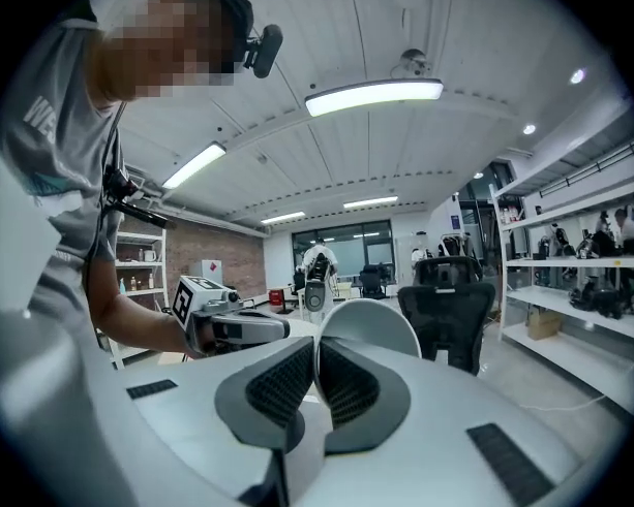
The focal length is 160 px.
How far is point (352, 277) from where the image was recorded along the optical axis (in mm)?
4965

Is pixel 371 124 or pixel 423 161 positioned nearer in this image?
pixel 371 124

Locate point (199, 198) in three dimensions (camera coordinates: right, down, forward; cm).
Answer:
(-264.4, -126.1, 294.5)

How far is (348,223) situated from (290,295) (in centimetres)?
319.7

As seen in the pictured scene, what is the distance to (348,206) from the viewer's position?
11.659 feet

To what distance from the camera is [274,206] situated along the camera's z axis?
12.302 ft

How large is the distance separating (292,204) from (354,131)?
2242 millimetres

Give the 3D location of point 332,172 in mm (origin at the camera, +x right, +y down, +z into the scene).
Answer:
(291, -1527, 2773)

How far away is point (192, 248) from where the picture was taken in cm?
314.8

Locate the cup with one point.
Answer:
(366, 324)

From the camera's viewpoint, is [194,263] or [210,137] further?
[194,263]

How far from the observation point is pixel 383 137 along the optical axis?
1.862 metres

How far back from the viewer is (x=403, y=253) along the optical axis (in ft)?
13.817

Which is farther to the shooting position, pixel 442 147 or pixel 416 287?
pixel 442 147

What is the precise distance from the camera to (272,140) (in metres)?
1.853

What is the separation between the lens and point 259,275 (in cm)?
549.8

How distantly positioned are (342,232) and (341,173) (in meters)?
2.461

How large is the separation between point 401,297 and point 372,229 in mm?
4325
